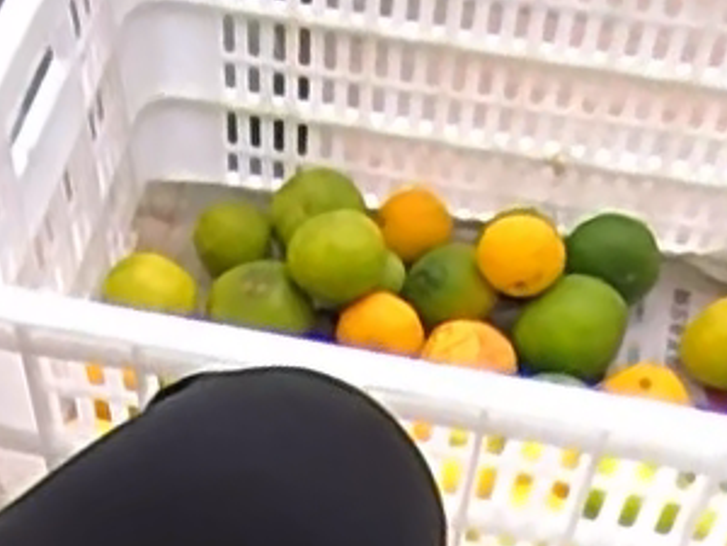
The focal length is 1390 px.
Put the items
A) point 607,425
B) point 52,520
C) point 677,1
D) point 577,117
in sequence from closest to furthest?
point 52,520, point 607,425, point 677,1, point 577,117

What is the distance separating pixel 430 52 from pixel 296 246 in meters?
0.150

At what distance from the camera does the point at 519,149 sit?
0.925 m

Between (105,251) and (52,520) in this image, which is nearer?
(52,520)

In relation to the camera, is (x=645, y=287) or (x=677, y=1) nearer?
(x=677, y=1)

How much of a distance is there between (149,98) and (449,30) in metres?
0.216

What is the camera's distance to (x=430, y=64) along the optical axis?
88.8 centimetres

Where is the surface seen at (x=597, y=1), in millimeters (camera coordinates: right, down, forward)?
(138, -160, 820)

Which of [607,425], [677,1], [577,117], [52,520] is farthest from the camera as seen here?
[577,117]

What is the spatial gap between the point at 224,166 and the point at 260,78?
90 millimetres

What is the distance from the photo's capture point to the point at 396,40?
87.9 centimetres

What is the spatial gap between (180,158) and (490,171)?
0.719 ft

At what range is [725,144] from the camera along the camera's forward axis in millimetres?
899

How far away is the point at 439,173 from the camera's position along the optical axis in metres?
0.957

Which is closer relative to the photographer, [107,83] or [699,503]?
[699,503]

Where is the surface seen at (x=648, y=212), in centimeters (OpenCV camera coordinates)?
(19.4, -4.1, 95.1)

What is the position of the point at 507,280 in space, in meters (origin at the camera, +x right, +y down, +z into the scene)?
(0.092, 0.005, 0.884)

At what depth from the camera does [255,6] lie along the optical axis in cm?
87.3

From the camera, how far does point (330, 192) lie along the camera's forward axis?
95.3 cm

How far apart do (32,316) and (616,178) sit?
47.5cm

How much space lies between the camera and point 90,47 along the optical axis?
2.684ft

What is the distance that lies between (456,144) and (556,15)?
0.133 meters

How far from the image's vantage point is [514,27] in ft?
2.768
